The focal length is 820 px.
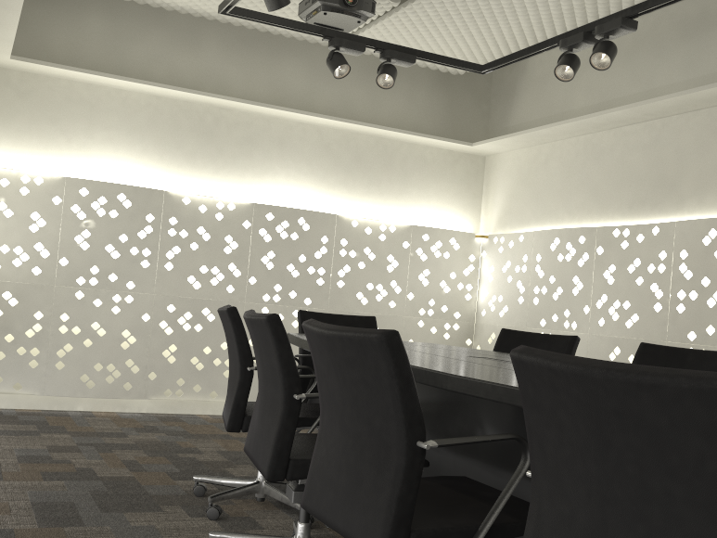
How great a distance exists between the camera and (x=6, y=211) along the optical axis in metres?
4.80

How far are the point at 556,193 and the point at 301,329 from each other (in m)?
2.44

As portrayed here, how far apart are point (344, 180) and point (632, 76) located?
1.97 m

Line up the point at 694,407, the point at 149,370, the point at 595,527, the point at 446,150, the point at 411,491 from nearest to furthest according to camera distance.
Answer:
the point at 694,407 → the point at 595,527 → the point at 411,491 → the point at 149,370 → the point at 446,150

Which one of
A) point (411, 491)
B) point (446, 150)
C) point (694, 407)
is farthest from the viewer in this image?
point (446, 150)

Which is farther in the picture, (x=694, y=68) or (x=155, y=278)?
(x=155, y=278)

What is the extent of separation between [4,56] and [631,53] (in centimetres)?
367

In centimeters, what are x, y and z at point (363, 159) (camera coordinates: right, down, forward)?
(3, -78, 586)

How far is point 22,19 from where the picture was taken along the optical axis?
4.84m

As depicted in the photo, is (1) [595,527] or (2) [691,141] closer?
(1) [595,527]

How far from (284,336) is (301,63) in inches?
150

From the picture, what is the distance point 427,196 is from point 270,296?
1.47 m

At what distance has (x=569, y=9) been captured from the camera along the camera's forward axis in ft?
14.8

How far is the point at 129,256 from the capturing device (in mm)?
4989

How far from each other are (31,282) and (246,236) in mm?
1361

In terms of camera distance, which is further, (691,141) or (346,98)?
(346,98)

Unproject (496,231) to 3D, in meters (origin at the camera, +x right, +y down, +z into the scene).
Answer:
(1.01, -0.28, 6.10)

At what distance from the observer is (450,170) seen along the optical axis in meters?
6.18

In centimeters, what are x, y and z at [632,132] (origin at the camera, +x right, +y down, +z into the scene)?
(162, -81, 499)

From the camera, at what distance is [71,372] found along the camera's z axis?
15.8 ft

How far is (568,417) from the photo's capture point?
1224mm

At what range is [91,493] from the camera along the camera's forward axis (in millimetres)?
3061

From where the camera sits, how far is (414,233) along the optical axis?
5.88 meters
